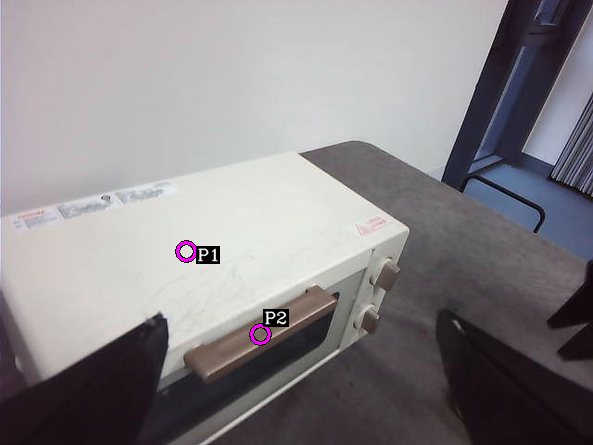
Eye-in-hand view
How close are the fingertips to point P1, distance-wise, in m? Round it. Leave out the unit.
0.27
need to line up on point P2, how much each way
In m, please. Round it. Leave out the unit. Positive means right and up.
-0.03, -0.12
